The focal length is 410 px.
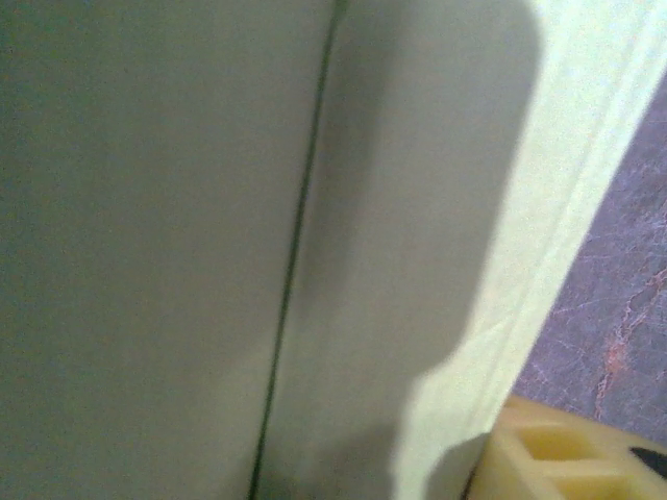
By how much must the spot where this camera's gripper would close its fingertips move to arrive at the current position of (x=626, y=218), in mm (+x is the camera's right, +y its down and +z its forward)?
(166, -53, 134)

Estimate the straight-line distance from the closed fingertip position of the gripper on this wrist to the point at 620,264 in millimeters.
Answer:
202

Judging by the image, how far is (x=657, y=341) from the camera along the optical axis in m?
0.187

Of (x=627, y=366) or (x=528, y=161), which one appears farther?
(x=627, y=366)

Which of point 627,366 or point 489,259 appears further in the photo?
point 627,366

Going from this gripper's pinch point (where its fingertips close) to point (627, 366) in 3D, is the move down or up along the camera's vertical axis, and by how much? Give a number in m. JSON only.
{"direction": "down", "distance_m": 0.020}

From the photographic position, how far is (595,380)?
0.203 metres

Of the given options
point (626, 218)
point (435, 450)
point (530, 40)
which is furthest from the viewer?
point (626, 218)

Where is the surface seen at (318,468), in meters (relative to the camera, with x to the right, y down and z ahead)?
(-0.002, 0.034, 0.063)

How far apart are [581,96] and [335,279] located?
0.036 meters

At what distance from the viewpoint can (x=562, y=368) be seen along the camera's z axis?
0.222m

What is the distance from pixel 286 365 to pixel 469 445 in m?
0.033

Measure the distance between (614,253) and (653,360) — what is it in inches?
2.51

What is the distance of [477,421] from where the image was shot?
0.210 feet

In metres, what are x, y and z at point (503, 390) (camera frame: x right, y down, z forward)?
(0.028, 0.022, 0.064)

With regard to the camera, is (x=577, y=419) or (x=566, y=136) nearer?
(x=566, y=136)

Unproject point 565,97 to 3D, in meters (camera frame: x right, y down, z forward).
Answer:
(0.027, -0.018, 0.046)

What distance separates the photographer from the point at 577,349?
0.219 metres

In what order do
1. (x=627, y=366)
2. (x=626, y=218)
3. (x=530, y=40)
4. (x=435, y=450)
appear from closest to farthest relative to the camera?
(x=530, y=40) < (x=435, y=450) < (x=627, y=366) < (x=626, y=218)

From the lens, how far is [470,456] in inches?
2.75

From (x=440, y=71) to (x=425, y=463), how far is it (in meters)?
0.056

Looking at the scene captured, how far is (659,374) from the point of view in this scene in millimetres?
181

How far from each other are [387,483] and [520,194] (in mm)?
47

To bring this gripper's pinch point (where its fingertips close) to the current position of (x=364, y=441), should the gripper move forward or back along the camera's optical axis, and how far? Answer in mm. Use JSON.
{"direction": "back", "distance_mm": 34}

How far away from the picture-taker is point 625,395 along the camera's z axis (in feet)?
0.618

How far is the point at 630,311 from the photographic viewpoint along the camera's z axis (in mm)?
203
